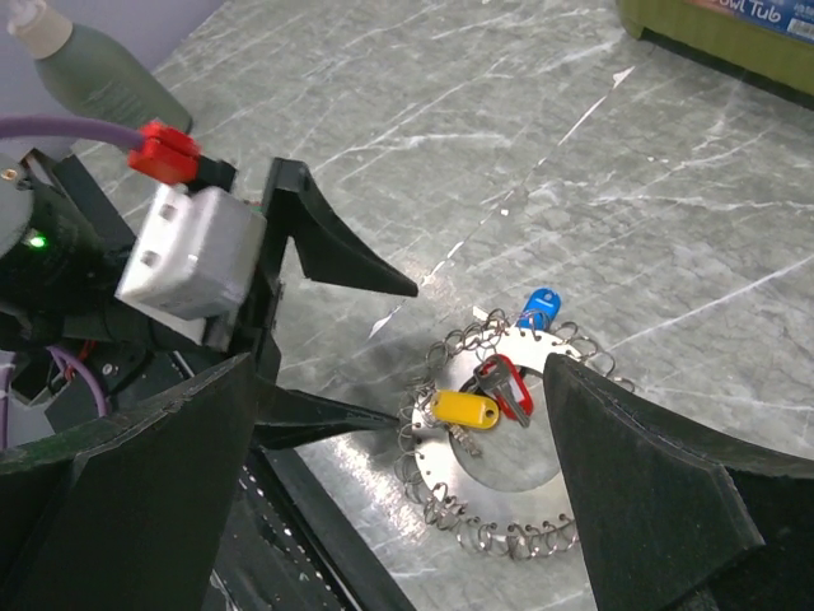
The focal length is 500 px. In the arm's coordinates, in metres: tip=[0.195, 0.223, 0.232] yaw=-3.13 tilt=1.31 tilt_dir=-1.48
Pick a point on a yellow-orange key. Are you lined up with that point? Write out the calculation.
Yellow-orange key: pixel (455, 407)
Going straight down, the gripper lands at: (508, 457)
Error right in the picture ≈ -0.033 m
Error up in the picture ≈ 0.033 m
Picture right, in the arm's axes = (cos(yaw), sin(yaw)) = (cos(-3.13), sin(-3.13)) = (-1.000, -0.012)
Picture up, in the arm's axes = (-sin(yaw), cos(yaw)) = (0.012, -1.000)
Move = error right × picture right + error up × picture up = -0.033 × (-1.000, -0.012) + 0.033 × (0.012, -1.000) = (0.033, -0.033) m
Goal = tip + move = (0.195, 0.223) + (0.033, -0.033) = (0.228, 0.190) m
Length of the move = √(0.033² + (-0.033)²) = 0.047 m
Lined up (within 0.02 m)? 0.047 ≥ 0.02, so no
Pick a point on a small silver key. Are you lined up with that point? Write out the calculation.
Small silver key: pixel (492, 376)
Going straight down, the gripper lands at: (508, 457)
Error right in the picture ≈ -0.005 m
Error up in the picture ≈ 0.055 m
Picture right, in the arm's axes = (cos(yaw), sin(yaw)) = (cos(-3.13), sin(-3.13)) = (-1.000, -0.012)
Picture up, in the arm's axes = (-sin(yaw), cos(yaw)) = (0.012, -1.000)
Move = error right × picture right + error up × picture up = -0.005 × (-1.000, -0.012) + 0.055 × (0.012, -1.000) = (0.006, -0.055) m
Goal = tip + move = (0.195, 0.223) + (0.006, -0.055) = (0.201, 0.168) m
Length of the move = √(0.006² + (-0.055)²) = 0.055 m
Lined up (within 0.02 m)? 0.055 ≥ 0.02, so no
